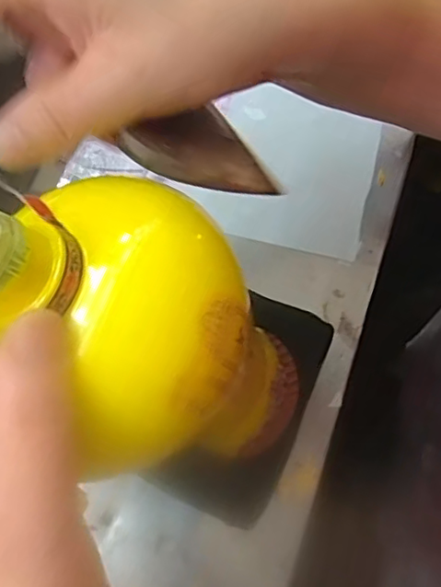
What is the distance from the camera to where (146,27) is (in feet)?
0.603

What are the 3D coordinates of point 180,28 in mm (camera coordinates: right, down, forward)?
(-13, -88, 184)

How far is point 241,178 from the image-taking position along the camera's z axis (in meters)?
0.213

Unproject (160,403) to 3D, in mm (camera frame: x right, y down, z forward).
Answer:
(-17, 30, 183)

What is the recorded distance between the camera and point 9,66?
0.743ft

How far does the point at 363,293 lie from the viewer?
412 mm

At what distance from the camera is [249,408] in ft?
0.954

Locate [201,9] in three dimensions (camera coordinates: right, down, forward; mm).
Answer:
(-6, -94, 184)

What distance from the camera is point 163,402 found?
183 mm

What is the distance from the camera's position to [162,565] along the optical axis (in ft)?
1.290

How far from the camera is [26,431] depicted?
161mm

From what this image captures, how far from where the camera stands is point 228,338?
0.194m
